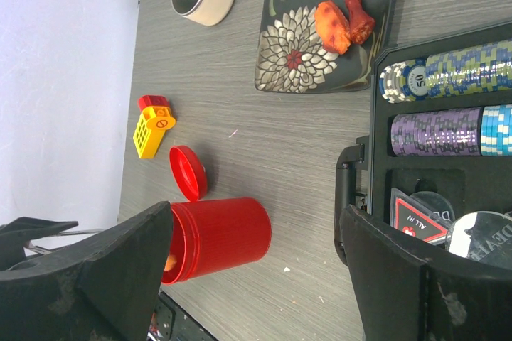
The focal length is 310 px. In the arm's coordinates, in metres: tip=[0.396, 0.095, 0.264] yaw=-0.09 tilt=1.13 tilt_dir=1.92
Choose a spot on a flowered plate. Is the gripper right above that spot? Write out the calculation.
Flowered plate: at (297, 69)
Spot straight below the gripper: (395, 205)
Error right in the image ~ -0.136 m
Error up in the image ~ 0.188 m
Image right, in the arm's axes = (cos(yaw), sin(yaw)) = (cos(-0.09), sin(-0.09)) = (0.996, -0.090)
Image up, in the arm's axes = (-sin(yaw), cos(yaw)) = (0.090, 0.996)
Move = error right * image right + error up * image up = -0.136 * (0.996, -0.090) + 0.188 * (0.090, 0.996) = (-0.119, 0.199) m
Target = tip + move = (0.396, 0.095) + (-0.119, 0.199) = (0.277, 0.294) m
Distance to move = sqrt((-0.119)**2 + 0.199**2) = 0.232 m
Lined up (within 0.02 m)? 0.232 >= 0.02, so no
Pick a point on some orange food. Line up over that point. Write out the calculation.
Orange food: at (331, 20)
Spot straight below the gripper: (395, 205)
Error right in the image ~ -0.072 m
Error up in the image ~ 0.224 m
Image right, in the arm's axes = (cos(yaw), sin(yaw)) = (cos(-0.09), sin(-0.09)) = (0.996, -0.090)
Image up, in the arm's axes = (-sin(yaw), cos(yaw)) = (0.090, 0.996)
Move = error right * image right + error up * image up = -0.072 * (0.996, -0.090) + 0.224 * (0.090, 0.996) = (-0.052, 0.230) m
Target = tip + move = (0.396, 0.095) + (-0.052, 0.230) = (0.344, 0.325) m
Distance to move = sqrt((-0.052)**2 + 0.230**2) = 0.236 m
Already lined up (within 0.02 m)? 0.236 >= 0.02, so no
